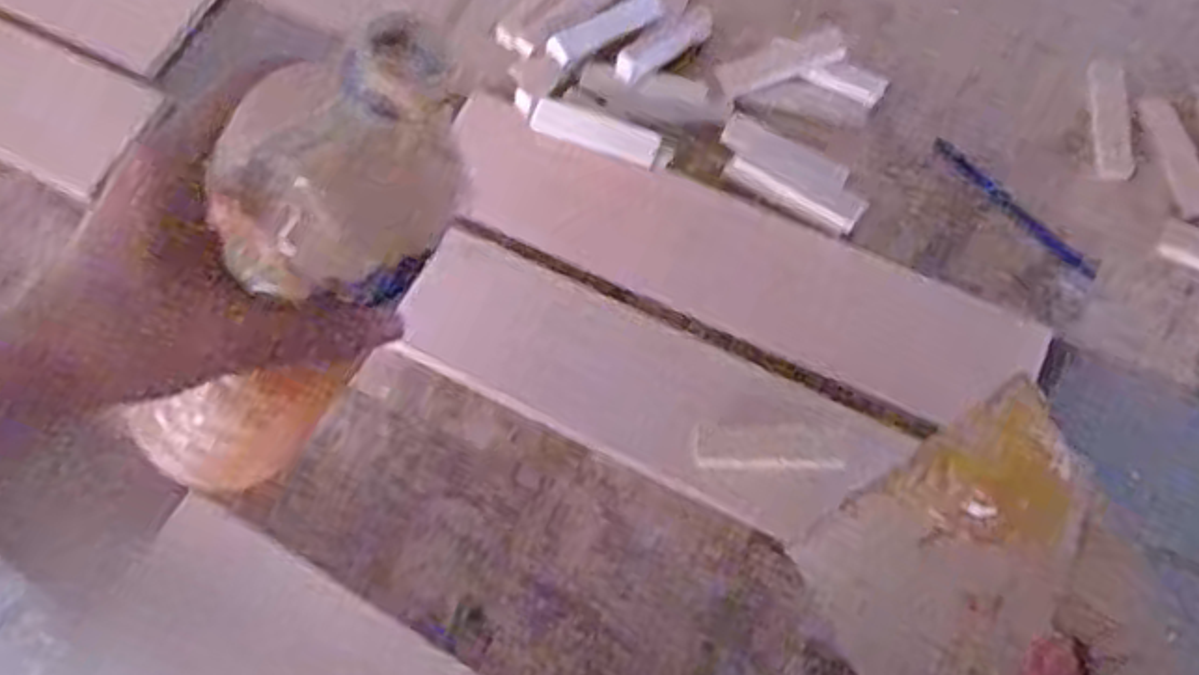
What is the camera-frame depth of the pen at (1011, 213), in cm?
79.3
